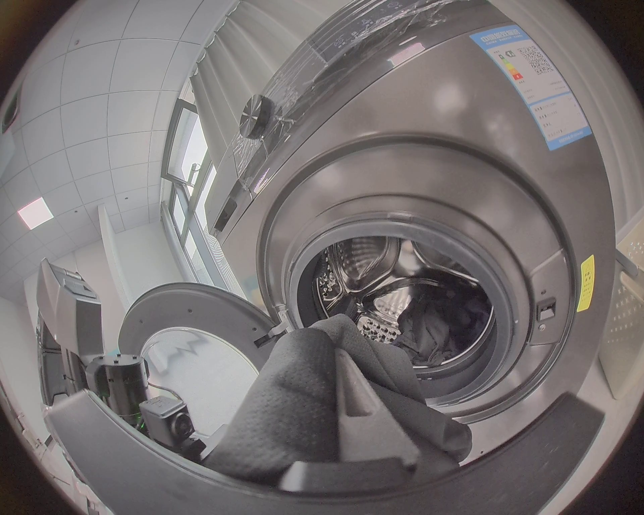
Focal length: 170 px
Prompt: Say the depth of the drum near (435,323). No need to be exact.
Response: Looks like 0.28m.

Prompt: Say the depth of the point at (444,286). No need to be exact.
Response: Looks like 0.38m.

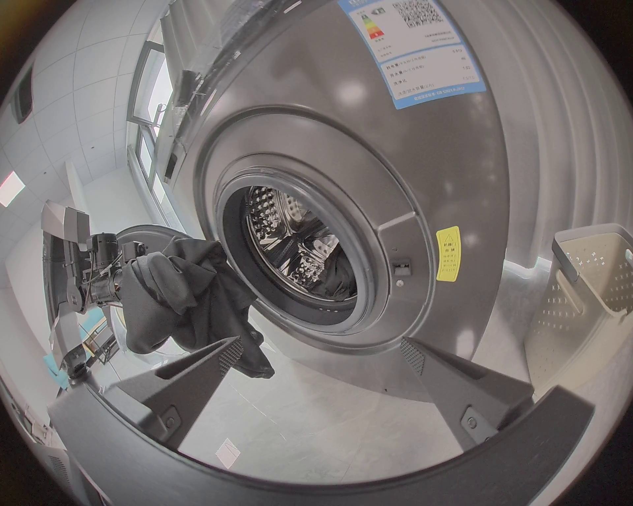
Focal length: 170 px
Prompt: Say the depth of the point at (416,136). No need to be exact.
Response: Looks like 0.09m.

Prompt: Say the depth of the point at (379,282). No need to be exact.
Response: Looks like 0.19m.

